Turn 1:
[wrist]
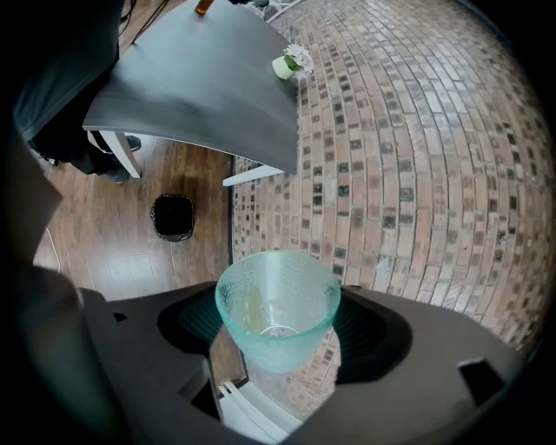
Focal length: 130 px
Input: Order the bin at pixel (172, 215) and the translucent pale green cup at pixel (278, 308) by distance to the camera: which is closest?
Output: The translucent pale green cup.
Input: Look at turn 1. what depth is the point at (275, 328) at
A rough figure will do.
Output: 0.09 metres.
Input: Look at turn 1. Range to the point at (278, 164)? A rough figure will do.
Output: 0.55 metres.
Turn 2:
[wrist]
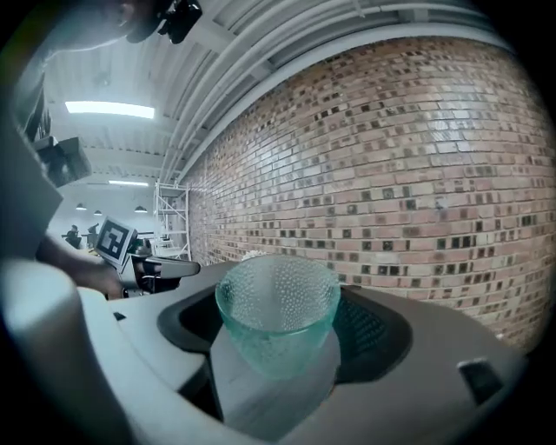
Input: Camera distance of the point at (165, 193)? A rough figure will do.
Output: 2.21 metres.
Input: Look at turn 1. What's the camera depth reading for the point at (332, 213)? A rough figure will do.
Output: 0.54 metres.
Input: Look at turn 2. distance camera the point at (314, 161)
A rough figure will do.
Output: 0.72 metres.
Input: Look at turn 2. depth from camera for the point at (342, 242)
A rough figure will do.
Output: 0.63 metres.
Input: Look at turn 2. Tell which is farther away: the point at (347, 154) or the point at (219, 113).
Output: The point at (219, 113).
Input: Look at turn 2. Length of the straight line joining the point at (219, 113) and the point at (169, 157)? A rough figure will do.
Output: 1.46 metres.
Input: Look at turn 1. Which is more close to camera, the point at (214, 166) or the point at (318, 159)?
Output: The point at (318, 159).
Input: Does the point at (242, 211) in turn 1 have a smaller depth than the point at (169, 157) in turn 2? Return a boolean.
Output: True
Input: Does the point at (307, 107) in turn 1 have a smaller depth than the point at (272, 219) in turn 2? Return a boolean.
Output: True
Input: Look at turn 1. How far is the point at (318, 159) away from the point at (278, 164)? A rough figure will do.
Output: 0.19 metres.
